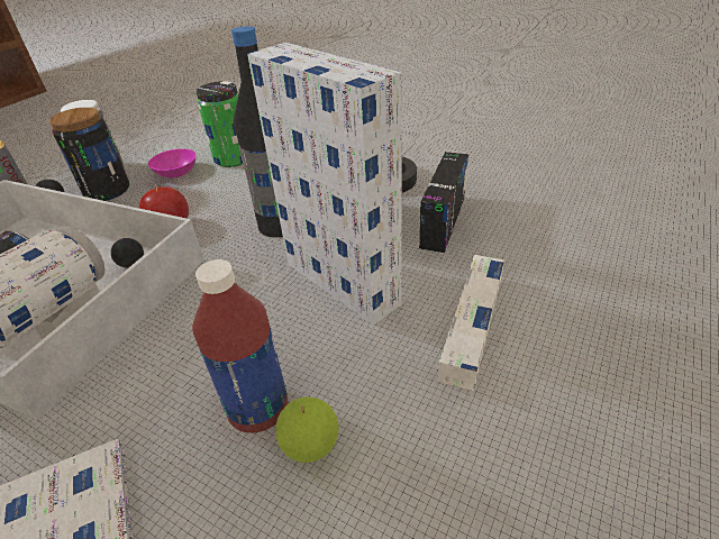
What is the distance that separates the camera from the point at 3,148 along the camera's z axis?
2.706ft

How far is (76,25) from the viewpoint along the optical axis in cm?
214.1

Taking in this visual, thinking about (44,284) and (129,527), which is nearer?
(129,527)

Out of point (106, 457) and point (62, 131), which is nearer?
point (106, 457)

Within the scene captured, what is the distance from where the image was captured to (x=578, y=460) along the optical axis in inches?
17.95

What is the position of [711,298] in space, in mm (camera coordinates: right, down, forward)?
(453, 37, 612)

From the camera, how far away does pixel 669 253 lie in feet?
2.250

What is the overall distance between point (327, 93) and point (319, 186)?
11.7 cm

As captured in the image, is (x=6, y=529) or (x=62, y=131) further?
(x=62, y=131)

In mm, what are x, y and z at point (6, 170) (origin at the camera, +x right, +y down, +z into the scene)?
(-617, -174, 831)

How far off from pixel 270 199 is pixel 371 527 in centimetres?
47.6

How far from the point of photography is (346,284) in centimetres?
60.9

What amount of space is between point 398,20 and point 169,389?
1.762m

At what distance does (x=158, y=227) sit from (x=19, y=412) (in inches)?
11.89

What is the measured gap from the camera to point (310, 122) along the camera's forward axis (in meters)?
0.498

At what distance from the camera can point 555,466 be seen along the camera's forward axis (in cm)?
45.3

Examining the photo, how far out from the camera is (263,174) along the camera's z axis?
699 mm
